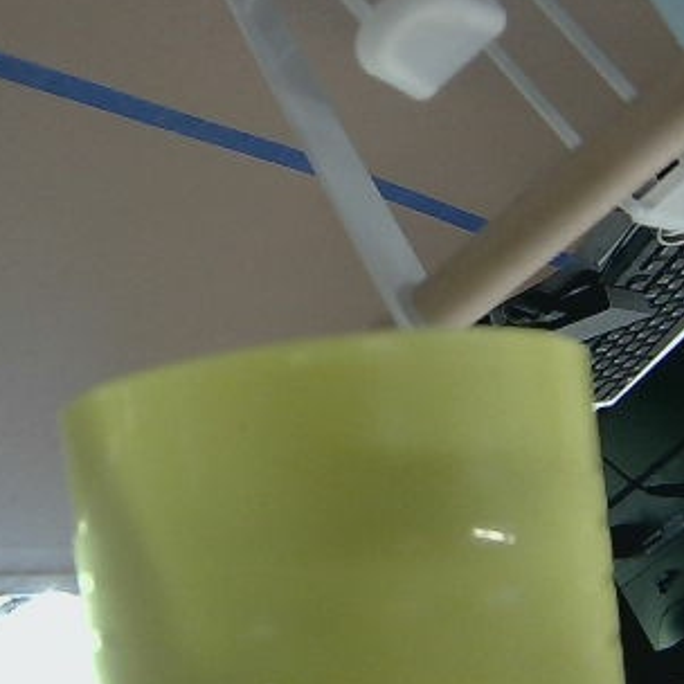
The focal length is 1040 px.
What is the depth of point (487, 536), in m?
0.097
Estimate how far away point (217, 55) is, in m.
0.373
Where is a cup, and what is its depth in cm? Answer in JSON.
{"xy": [345, 554], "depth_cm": 9.2}
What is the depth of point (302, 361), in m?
0.097
